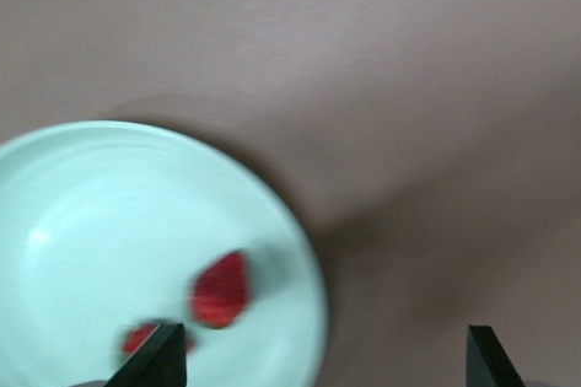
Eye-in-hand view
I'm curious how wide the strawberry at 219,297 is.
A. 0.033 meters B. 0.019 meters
A
